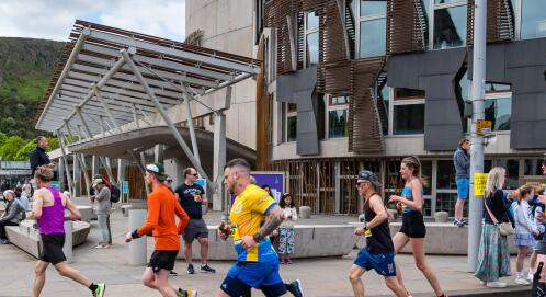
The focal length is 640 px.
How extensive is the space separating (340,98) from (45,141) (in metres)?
18.2

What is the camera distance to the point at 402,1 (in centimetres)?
2432

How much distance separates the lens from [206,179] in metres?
25.5

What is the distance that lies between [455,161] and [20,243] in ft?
33.0

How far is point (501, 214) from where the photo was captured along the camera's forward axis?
8.97 m

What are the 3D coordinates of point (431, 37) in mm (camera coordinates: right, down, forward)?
(5907, -4129, 24261)

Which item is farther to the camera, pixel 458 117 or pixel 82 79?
pixel 82 79

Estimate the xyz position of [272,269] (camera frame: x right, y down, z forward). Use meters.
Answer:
(-0.01, 0.99, 5.24)

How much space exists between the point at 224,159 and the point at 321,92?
5.35 meters

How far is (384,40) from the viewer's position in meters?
25.5

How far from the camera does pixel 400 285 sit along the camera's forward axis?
6998 millimetres

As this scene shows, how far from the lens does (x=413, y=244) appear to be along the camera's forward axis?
7658 millimetres

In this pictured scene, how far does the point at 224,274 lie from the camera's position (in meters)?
10.5

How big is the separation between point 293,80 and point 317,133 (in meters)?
2.90

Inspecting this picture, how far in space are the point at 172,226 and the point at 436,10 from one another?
19400mm

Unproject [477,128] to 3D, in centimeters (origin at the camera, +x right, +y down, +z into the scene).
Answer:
(341, -33, 1083)

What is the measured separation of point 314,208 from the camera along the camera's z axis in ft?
92.4

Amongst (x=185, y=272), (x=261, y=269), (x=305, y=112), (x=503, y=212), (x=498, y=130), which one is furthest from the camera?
(x=305, y=112)

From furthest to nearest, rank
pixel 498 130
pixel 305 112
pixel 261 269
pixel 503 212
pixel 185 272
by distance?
pixel 305 112, pixel 498 130, pixel 185 272, pixel 503 212, pixel 261 269

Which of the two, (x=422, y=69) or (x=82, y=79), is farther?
(x=82, y=79)

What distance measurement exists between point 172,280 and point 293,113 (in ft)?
69.9

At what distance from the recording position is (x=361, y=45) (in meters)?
26.2

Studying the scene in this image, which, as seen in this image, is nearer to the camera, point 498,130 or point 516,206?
point 516,206
